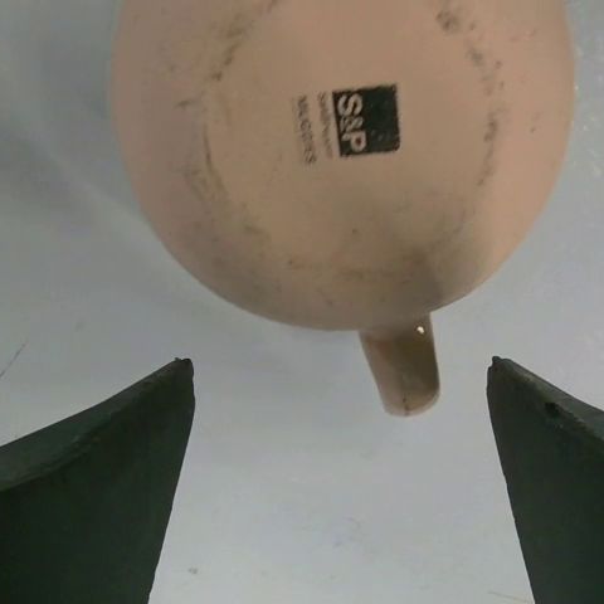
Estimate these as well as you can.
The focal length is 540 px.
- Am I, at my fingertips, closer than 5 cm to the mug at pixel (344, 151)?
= no
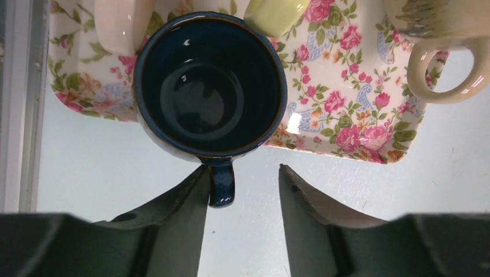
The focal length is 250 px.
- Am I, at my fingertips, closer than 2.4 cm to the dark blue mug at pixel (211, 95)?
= no
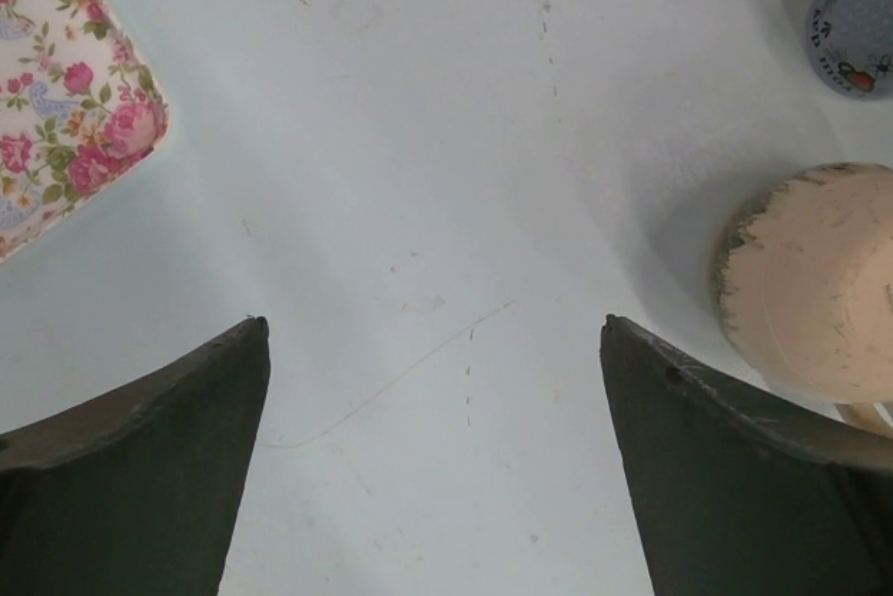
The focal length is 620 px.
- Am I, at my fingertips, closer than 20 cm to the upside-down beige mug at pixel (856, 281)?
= yes
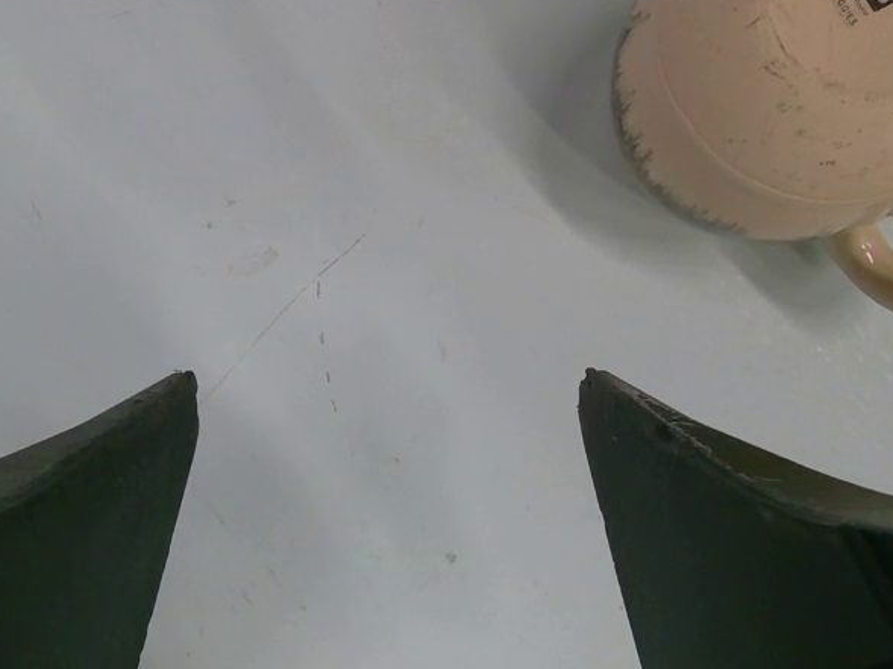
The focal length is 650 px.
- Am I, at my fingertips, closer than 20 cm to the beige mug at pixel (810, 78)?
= yes
